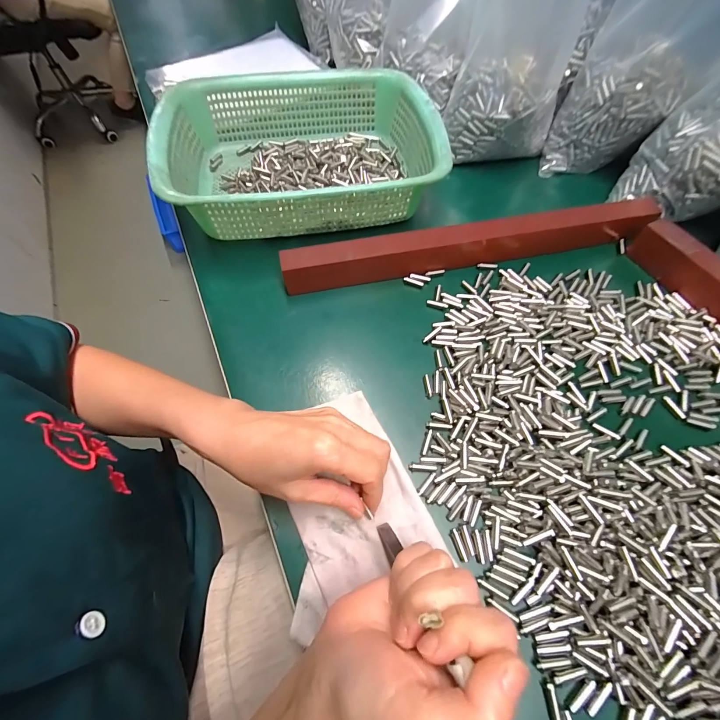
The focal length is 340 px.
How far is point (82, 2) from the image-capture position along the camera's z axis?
1.390 meters

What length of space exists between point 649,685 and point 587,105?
52.6 cm

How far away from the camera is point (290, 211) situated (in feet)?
1.108

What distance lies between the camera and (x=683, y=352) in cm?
30.6

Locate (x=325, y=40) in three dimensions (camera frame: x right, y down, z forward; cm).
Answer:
(-5.8, -53.7, 56.6)

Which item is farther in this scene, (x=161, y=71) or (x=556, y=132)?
(x=161, y=71)

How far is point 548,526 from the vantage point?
234mm

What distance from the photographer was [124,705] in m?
0.151

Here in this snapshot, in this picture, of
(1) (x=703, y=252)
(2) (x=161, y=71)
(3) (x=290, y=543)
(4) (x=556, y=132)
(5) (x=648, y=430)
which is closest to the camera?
(3) (x=290, y=543)

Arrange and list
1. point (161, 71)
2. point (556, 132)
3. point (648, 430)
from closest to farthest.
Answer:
point (648, 430), point (556, 132), point (161, 71)

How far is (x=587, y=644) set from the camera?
8.07 inches

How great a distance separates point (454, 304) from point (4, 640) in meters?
0.347

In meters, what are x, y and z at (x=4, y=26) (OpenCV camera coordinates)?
(-1.391, -1.303, 1.317)

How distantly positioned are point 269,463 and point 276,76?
0.447 metres

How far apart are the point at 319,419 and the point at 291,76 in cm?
42.4

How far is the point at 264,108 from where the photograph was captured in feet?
1.396

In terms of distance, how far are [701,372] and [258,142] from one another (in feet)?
1.795

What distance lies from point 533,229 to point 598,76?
0.692 feet

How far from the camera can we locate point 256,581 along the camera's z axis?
0.299 metres

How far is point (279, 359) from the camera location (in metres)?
0.320

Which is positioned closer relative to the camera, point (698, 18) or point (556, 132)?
point (698, 18)

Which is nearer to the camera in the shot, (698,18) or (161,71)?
(698,18)

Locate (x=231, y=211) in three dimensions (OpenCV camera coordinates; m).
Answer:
(-0.124, -0.144, 0.326)
